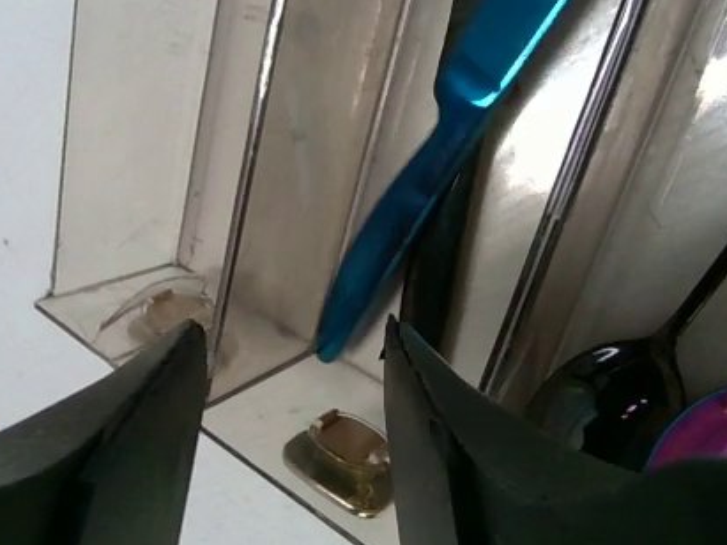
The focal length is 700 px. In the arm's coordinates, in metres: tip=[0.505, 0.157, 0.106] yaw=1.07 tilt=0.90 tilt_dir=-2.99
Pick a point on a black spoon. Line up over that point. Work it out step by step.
Black spoon: pixel (609, 402)
Going straight down, the gripper lands at: (472, 269)
Gap right in the image ≈ 0.048 m
Gap up in the image ≈ -0.026 m
Image right, in the arm's axes = (cos(yaw), sin(yaw)) = (cos(1.07), sin(1.07)) = (0.480, 0.877)
Image up, in the arm's axes = (-sin(yaw), cos(yaw)) = (-0.877, 0.480)
Move = gap right × image right + gap up × image up = 0.048 × (0.480, 0.877) + (-0.026) × (-0.877, 0.480) = (0.046, 0.030) m
New position = tip + move = (0.505, 0.157) + (0.046, 0.030) = (0.551, 0.187) m
Length of the move = √(0.046² + 0.030²) = 0.055 m
Lined up already (within 0.02 m)? 0.055 ≥ 0.02, so no
